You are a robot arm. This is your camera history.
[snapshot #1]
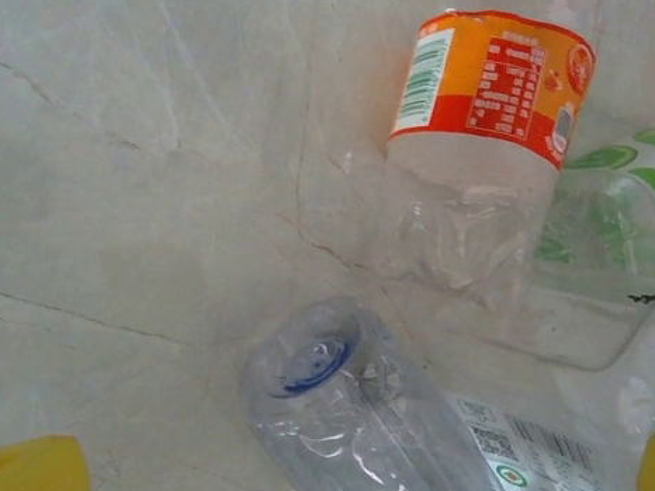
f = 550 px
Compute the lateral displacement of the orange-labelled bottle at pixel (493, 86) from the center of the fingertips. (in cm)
Right 3.8cm.
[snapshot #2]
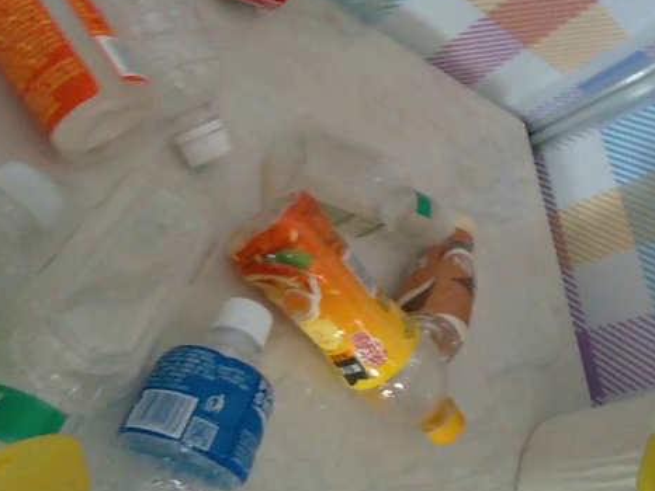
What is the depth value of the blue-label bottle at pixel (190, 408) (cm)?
24.3cm.
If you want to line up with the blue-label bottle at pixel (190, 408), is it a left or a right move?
Left.
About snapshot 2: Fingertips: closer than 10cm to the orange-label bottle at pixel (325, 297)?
No.
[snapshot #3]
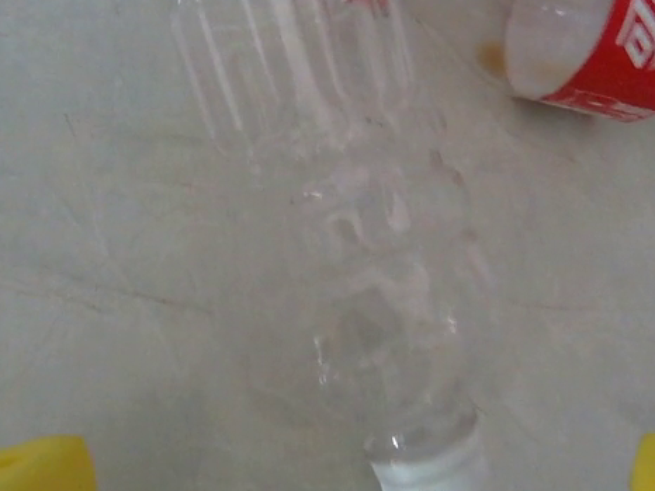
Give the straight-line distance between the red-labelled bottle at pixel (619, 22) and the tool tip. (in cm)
16.0cm.
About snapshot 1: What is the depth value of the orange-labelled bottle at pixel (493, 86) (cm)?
15.8cm.
